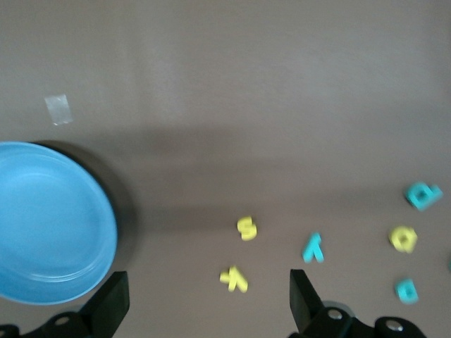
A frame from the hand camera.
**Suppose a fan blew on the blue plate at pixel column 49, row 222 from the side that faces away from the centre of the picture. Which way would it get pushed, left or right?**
Right

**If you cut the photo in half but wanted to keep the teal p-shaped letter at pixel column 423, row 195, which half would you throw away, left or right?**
Left

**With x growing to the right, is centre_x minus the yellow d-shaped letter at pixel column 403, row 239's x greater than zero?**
No

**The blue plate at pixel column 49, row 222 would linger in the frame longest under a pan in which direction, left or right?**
Left

